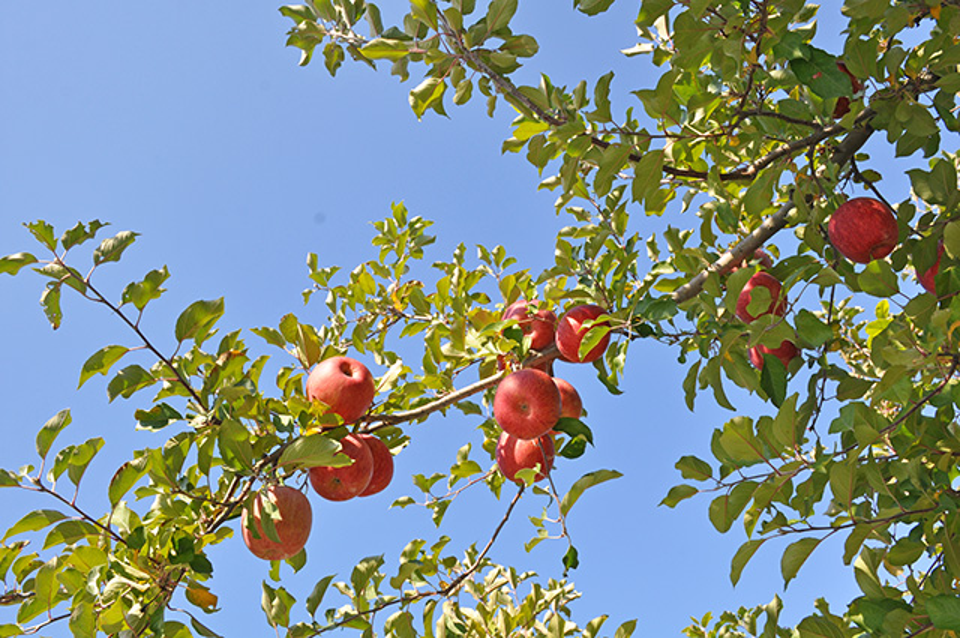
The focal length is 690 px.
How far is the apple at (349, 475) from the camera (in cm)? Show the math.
Opposite edges: (319, 496), (369, 448)
True span ≈ 25.7 cm
Apparent span = √((369 - 319)² + (496 - 448)²) = 69 px
Distance = focal length × true span / apparent span = 690 × 25.7 / 69 = 257.0 cm
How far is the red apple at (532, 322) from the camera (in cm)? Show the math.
Opposite edges: (514, 302), (552, 344)
True span ≈ 24.5 cm
Apparent span = √((552 - 514)² + (344 - 302)²) = 57 px
Distance = focal length × true span / apparent span = 690 × 24.5 / 57 = 296.6 cm
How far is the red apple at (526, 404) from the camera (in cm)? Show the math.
Opposite edges: (526, 368), (526, 439)
True span ≈ 26.7 cm
Apparent span = 439 - 368 = 71 px
Distance = focal length × true span / apparent span = 690 × 26.7 / 71 = 259.5 cm
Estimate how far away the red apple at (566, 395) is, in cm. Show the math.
Opposite edges: (563, 379), (571, 418)
True span ≈ 16.7 cm
Apparent span = √((571 - 563)² + (418 - 379)²) = 40 px
Distance = focal length × true span / apparent span = 690 × 16.7 / 40 = 288.1 cm
